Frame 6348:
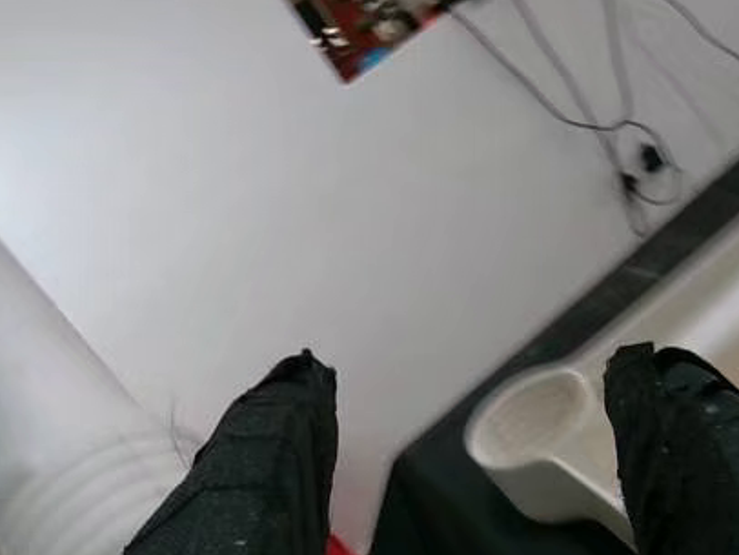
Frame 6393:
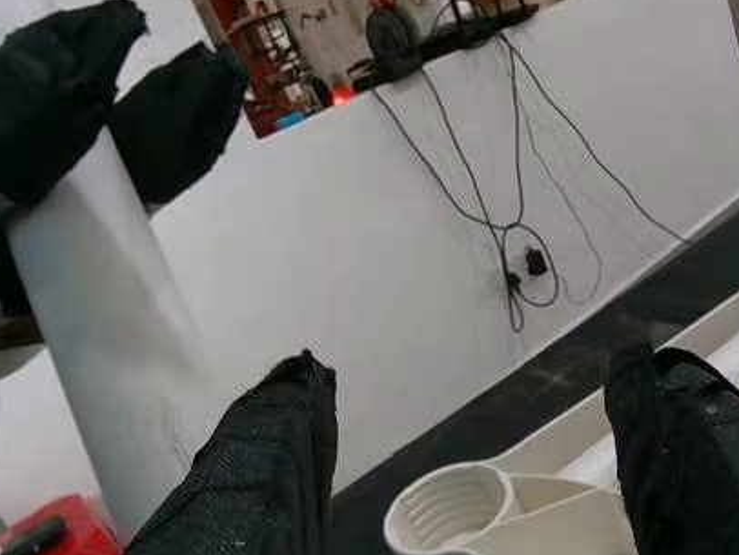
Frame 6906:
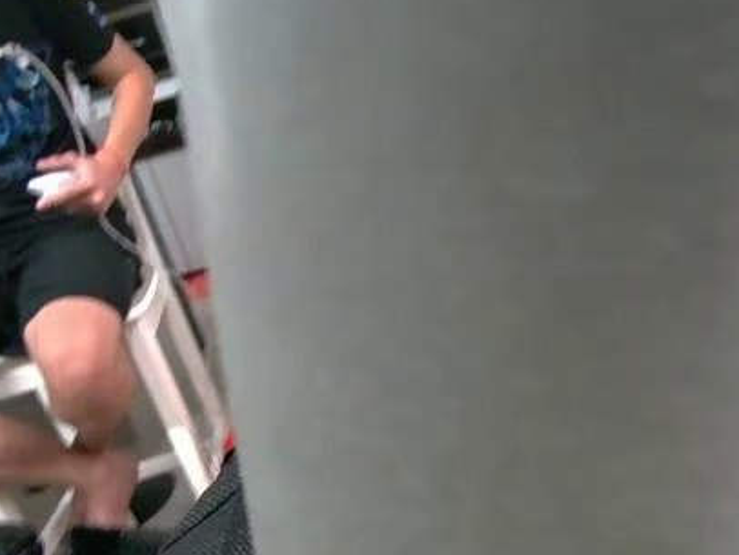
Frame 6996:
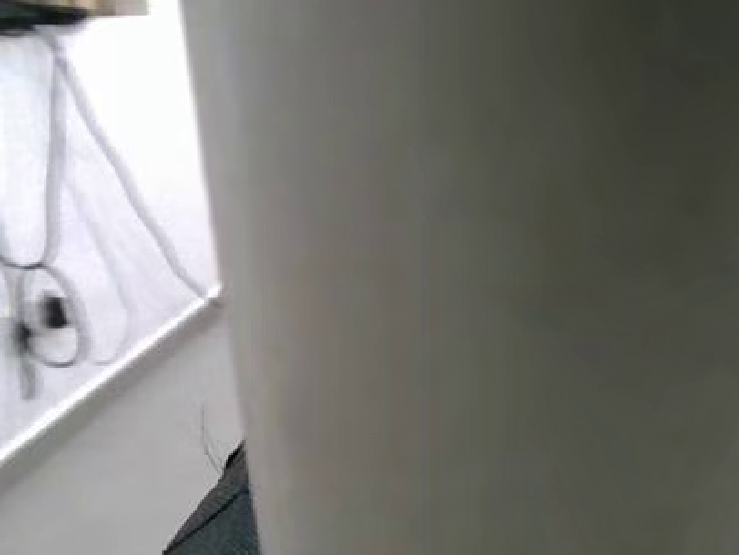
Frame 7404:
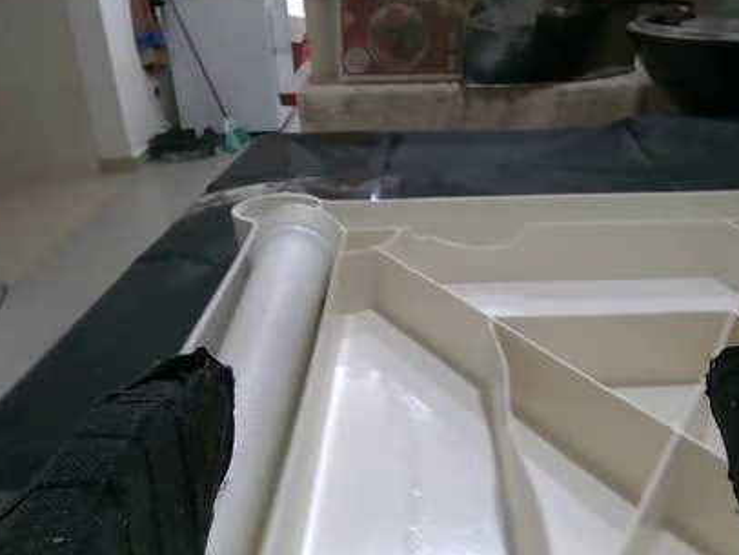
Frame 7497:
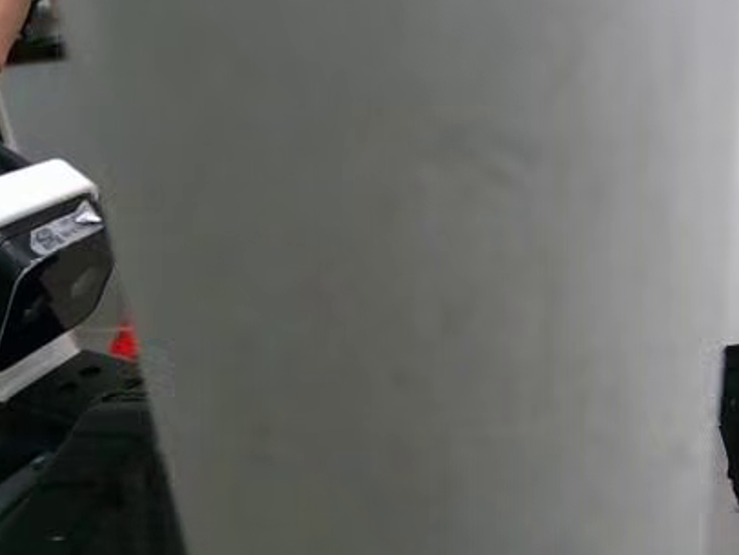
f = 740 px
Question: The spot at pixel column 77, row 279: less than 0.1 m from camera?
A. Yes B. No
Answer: B. No

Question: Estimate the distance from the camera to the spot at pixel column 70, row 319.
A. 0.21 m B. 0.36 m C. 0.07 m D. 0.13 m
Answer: A. 0.21 m

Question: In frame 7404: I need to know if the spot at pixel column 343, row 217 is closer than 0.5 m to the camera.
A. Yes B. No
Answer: A. Yes

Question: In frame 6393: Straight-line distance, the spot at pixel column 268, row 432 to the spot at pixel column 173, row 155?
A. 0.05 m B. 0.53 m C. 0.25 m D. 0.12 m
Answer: D. 0.12 m

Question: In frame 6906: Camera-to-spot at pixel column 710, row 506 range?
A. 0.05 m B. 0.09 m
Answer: A. 0.05 m

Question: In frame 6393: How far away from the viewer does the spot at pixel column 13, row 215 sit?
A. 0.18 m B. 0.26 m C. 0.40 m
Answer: A. 0.18 m

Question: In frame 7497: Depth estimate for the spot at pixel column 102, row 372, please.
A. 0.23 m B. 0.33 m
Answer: A. 0.23 m

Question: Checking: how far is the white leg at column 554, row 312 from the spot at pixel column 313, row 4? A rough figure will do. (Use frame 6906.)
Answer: 0.03 m

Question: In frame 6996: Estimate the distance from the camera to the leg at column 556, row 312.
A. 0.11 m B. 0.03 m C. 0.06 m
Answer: C. 0.06 m

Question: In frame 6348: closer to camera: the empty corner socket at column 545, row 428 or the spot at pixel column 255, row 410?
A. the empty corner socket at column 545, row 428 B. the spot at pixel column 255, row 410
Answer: B. the spot at pixel column 255, row 410

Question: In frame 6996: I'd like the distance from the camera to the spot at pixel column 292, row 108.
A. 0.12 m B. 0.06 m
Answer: B. 0.06 m

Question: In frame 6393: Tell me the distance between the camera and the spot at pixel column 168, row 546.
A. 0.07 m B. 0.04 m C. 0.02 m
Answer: A. 0.07 m

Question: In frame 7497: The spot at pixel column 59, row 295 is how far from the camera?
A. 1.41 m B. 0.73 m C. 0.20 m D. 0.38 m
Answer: C. 0.20 m

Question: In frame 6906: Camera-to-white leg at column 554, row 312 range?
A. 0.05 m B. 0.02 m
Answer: A. 0.05 m

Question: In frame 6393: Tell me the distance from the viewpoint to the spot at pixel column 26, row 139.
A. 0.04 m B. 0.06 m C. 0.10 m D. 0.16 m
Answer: D. 0.16 m

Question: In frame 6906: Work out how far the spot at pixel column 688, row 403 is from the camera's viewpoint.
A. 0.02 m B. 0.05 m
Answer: B. 0.05 m

